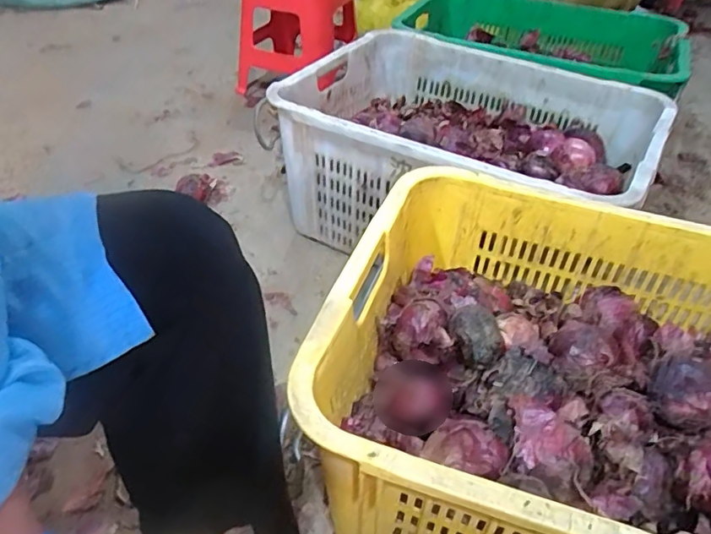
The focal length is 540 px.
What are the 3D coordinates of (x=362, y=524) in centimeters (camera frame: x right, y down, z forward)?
(0.7, 25.4, 53.6)

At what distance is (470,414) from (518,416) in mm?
47

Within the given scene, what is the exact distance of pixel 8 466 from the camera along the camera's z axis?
27.7 cm

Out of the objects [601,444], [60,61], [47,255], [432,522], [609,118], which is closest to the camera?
[47,255]

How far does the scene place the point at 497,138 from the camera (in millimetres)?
1034

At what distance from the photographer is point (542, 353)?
57.8 cm

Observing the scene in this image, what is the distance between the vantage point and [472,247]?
75.7 centimetres

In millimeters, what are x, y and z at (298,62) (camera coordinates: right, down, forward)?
(-152, -542, 1442)

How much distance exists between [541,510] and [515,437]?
0.16 meters

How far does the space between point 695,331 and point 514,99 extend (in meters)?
0.59

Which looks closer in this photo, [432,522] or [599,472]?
[432,522]

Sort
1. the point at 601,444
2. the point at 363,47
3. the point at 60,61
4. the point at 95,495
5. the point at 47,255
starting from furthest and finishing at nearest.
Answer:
the point at 60,61 → the point at 363,47 → the point at 95,495 → the point at 601,444 → the point at 47,255

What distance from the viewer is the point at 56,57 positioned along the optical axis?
159.4cm

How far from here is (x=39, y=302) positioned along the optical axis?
33.5cm

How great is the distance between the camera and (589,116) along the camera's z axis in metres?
1.02

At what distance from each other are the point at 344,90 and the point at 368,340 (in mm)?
682

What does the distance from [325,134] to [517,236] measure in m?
0.34

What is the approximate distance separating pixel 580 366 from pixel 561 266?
0.18m

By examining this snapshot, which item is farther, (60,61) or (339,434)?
(60,61)

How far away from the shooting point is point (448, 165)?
727 mm

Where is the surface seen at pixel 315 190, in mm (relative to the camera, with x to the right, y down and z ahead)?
(-72, -137, 970)

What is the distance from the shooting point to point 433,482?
1.298ft

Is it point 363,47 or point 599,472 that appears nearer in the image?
point 599,472
